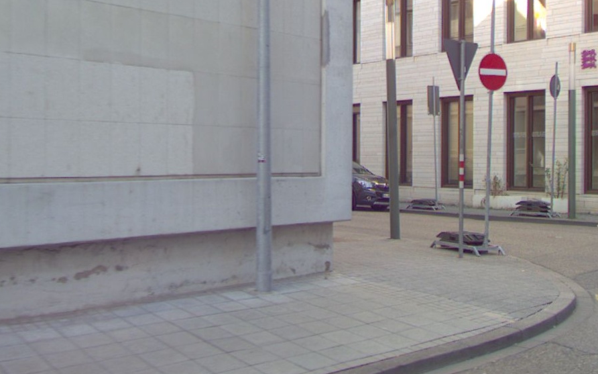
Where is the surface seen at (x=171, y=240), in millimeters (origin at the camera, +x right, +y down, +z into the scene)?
(-1259, 504, 6442)

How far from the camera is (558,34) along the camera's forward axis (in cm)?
2045

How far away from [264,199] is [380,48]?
759 inches

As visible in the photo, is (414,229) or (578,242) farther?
(414,229)

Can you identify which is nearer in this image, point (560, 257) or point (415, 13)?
point (560, 257)

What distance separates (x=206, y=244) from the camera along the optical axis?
6.75m

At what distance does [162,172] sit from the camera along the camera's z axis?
20.4 feet

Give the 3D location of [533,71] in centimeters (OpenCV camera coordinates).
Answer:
(712, -342, 2097)

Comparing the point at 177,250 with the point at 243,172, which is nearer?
the point at 177,250

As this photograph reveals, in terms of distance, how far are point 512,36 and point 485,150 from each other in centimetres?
365

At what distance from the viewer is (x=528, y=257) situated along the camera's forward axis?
35.2ft

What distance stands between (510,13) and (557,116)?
3655 mm

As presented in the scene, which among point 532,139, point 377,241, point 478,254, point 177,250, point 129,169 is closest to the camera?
point 129,169

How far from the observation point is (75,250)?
5.70 meters

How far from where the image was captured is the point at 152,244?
6.28m

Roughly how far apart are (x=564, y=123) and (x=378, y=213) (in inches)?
257

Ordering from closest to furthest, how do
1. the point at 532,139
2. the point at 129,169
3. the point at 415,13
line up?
the point at 129,169
the point at 532,139
the point at 415,13

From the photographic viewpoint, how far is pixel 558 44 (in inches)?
805

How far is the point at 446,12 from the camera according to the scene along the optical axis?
76.6 ft

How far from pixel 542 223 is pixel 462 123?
24.2 ft

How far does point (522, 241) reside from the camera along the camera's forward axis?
12.7 meters

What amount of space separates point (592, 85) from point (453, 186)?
5272mm

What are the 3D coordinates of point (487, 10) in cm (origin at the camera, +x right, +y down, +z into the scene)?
(603, -551, 2194)
